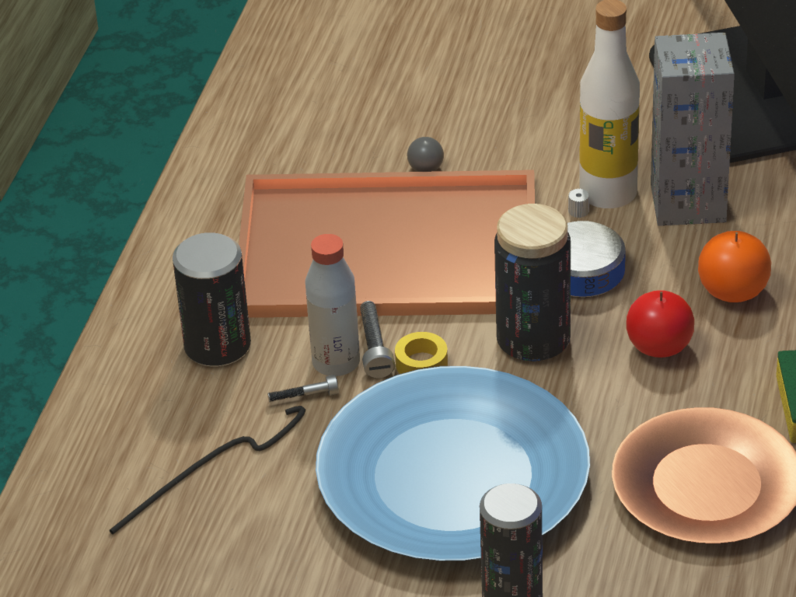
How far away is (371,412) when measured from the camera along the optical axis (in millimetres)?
2484

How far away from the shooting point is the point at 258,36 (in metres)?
2.97

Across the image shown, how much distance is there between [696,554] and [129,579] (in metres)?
0.51

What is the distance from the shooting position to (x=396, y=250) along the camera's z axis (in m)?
2.68

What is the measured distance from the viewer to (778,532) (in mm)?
2367

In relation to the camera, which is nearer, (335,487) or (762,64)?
(335,487)

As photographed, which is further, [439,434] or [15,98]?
[15,98]

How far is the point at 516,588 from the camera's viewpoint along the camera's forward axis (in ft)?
7.40

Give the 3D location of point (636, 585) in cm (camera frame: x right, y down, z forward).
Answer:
(21.1, 25.4, 232.7)

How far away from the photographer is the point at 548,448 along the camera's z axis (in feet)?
8.02

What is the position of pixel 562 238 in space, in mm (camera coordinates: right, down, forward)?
(154, -56, 2462)

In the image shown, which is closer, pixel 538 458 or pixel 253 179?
pixel 538 458

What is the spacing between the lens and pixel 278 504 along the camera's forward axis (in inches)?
95.25

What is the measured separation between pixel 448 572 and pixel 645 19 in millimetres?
865

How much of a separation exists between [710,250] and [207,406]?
1.688ft

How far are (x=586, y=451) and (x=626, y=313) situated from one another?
22.0 centimetres

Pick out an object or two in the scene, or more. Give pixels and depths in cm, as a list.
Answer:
- plate (446, 456): 245.1 cm

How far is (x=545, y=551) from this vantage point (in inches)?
92.99
